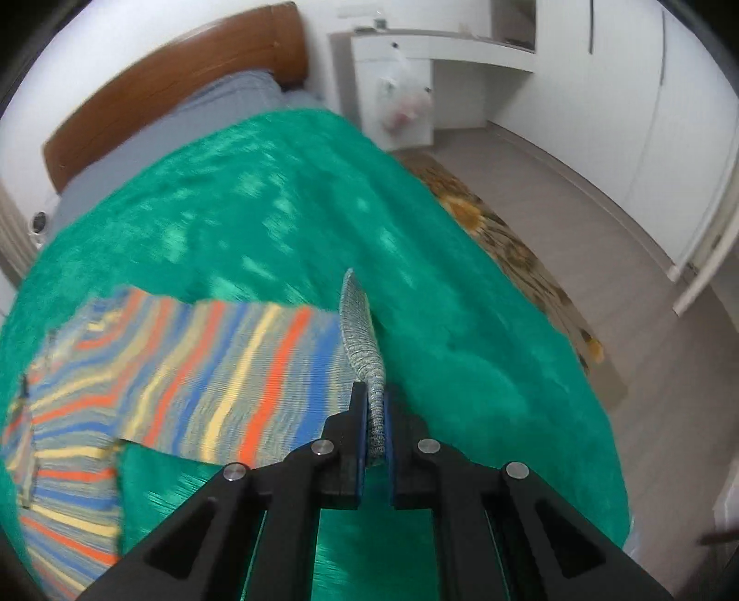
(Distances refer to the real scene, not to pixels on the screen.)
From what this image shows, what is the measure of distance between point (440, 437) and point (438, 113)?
2347 mm

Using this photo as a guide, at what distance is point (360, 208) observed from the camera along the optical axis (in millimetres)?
276

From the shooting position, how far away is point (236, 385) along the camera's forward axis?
167 millimetres

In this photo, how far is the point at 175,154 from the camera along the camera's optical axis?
1.907ft

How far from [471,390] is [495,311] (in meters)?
0.071

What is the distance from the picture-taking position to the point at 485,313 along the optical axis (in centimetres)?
19.4

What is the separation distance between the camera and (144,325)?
21.3 cm

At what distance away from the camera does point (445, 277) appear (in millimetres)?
213

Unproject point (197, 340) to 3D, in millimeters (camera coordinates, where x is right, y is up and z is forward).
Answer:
(-139, -20, 193)

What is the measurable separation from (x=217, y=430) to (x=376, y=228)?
212 mm

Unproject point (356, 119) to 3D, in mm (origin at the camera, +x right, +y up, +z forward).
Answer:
(-91, 1075, 1289)

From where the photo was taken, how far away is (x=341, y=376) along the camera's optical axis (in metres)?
0.163

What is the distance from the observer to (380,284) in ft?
0.692

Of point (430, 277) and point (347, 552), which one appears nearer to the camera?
point (347, 552)

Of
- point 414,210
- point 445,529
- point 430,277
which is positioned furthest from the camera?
point 414,210

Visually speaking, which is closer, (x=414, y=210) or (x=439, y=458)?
(x=439, y=458)

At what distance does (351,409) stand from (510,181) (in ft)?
5.701
